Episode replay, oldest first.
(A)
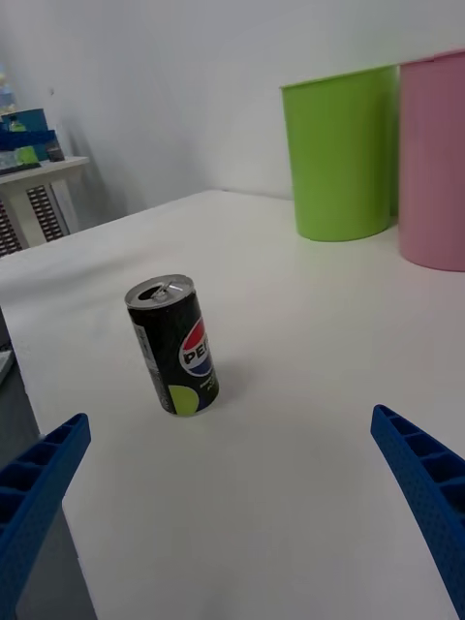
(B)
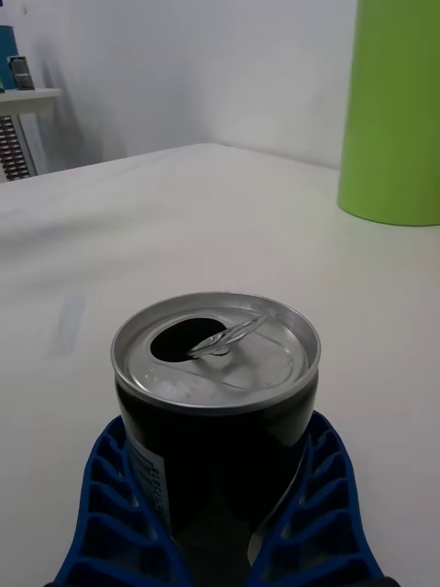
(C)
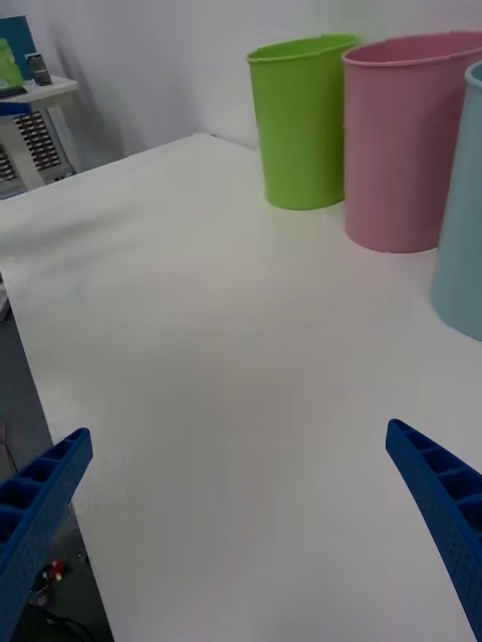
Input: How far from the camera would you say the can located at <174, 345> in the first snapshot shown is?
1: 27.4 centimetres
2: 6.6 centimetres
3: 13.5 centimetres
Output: 1: 27.4 centimetres
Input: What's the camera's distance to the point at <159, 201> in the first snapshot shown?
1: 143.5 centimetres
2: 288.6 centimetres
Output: 1: 143.5 centimetres
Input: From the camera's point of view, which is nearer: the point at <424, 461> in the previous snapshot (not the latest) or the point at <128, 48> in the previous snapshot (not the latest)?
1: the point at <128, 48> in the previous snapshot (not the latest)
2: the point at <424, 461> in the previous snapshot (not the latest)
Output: 2: the point at <424, 461> in the previous snapshot (not the latest)
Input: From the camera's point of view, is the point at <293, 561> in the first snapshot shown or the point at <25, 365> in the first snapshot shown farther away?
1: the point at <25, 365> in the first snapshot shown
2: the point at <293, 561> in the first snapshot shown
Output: 1: the point at <25, 365> in the first snapshot shown
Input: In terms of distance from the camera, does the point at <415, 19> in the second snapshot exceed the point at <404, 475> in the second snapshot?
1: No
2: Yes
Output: 2: Yes
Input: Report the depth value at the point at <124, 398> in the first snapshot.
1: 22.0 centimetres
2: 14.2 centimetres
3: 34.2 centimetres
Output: 3: 34.2 centimetres
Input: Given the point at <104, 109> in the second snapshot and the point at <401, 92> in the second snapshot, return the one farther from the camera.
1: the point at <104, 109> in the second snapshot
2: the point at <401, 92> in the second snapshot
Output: 1: the point at <104, 109> in the second snapshot
